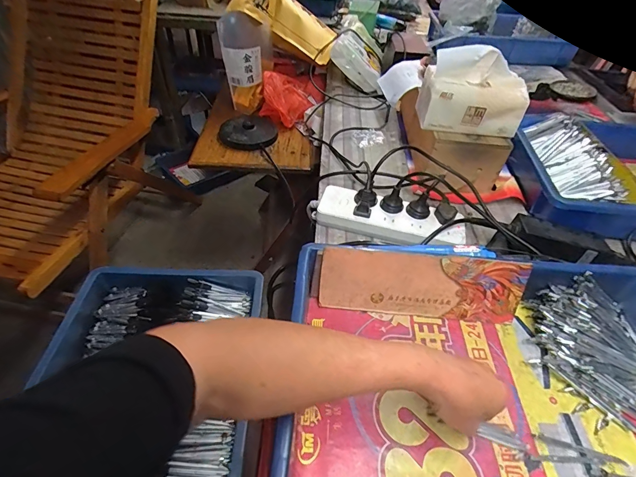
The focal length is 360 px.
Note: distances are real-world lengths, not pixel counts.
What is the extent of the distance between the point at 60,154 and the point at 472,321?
3.982 feet

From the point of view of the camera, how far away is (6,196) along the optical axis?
3.177ft

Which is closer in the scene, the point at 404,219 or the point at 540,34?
the point at 404,219

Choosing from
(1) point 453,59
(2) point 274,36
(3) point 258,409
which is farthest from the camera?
(2) point 274,36

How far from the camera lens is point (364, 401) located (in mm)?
382

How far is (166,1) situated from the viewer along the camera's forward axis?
120.4cm

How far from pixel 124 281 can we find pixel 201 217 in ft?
2.600

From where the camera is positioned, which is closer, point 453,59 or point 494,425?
point 494,425

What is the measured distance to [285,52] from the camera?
37.03 inches

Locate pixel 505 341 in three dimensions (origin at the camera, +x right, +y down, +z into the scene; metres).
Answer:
(0.229, 0.126, 0.440)

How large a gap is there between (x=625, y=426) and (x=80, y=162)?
108.0 centimetres

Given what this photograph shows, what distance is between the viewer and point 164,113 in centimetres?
150.0

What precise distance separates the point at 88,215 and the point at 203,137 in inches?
14.45

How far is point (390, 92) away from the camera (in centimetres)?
76.5

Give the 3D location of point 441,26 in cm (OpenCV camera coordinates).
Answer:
(35.3, -60.8, 103.2)

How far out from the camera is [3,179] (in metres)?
0.976

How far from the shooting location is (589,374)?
1.307 feet

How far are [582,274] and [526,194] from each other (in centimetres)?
24.8

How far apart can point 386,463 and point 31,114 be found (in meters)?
1.211

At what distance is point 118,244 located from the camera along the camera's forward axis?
125.1 centimetres

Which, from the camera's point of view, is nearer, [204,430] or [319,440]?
[319,440]

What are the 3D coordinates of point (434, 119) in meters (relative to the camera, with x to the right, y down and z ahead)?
(0.186, -0.190, 0.574)

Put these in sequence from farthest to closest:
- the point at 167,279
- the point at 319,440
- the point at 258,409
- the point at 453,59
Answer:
the point at 167,279
the point at 453,59
the point at 319,440
the point at 258,409
